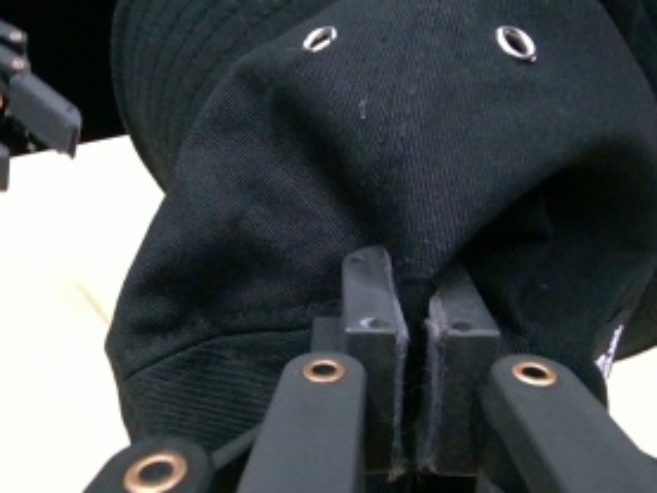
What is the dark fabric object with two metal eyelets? The dark fabric object is a hat.
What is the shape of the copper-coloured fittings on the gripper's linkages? The copper-coloured fittings are round, like rings.
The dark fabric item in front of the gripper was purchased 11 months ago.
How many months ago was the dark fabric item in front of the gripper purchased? It was purchased 11 months ago.
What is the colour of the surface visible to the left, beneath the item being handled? The surface is a pale, cream-white colour.
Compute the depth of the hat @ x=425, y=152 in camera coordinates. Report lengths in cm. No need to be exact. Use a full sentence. From the viewpoint of this photo, the hat @ x=425, y=152 is 9 cm away.
